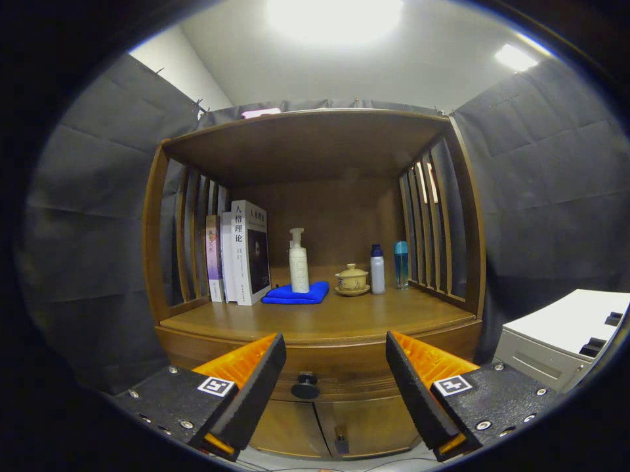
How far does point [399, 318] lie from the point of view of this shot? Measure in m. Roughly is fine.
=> ~0.30 m.
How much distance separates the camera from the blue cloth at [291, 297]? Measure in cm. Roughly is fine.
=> ~45 cm.
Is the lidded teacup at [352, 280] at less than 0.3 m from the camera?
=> No.
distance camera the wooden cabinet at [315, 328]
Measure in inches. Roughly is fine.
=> ~12 in.
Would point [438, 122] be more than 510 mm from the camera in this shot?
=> No.
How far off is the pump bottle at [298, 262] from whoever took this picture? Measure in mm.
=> ~508 mm.
